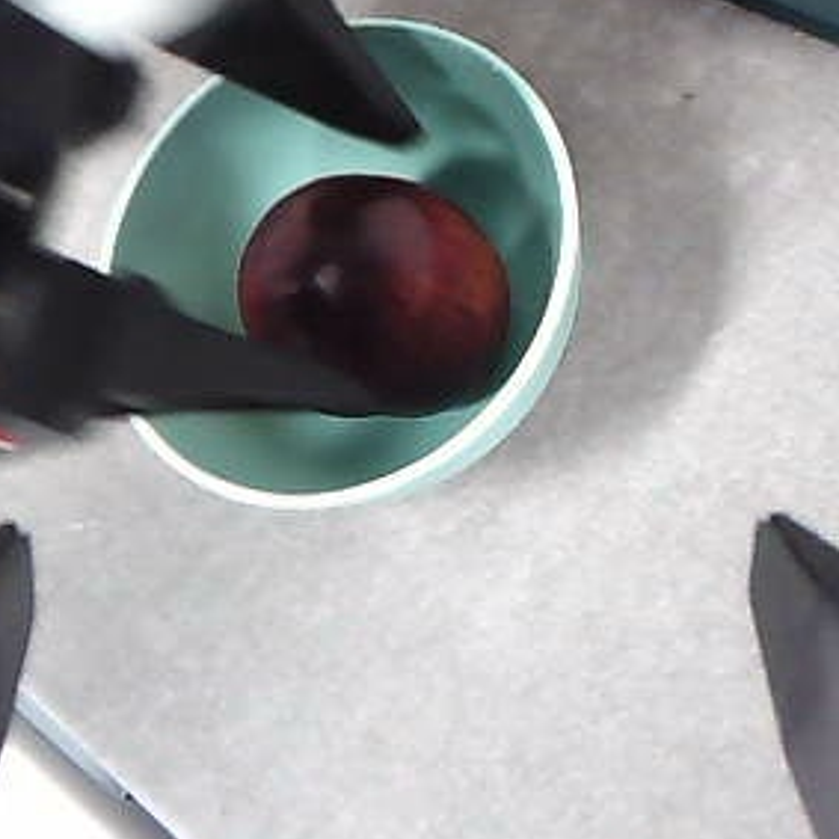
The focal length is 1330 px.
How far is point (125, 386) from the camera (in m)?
0.241
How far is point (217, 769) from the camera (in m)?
0.329
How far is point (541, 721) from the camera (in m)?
0.306
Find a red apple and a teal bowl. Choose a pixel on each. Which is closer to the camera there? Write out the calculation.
Red apple: at (363, 274), depth ≈ 29.4 cm
Teal bowl: at (232, 155), depth ≈ 34.7 cm
Comparison: 29.4 < 34.7
Closer: red apple
